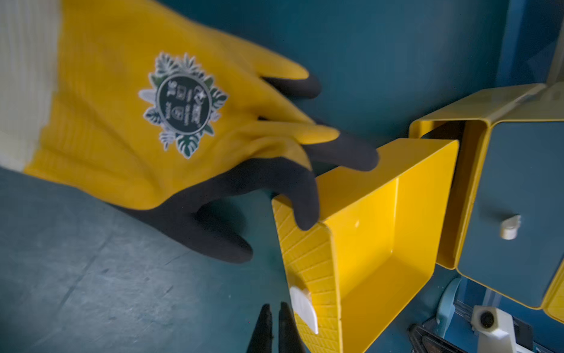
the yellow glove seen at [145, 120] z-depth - 93 millimeters
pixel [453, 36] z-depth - 274 millimeters
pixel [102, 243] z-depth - 111 millimeters
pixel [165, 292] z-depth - 136 millimeters
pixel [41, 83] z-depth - 76 millimeters
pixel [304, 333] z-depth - 207 millimeters
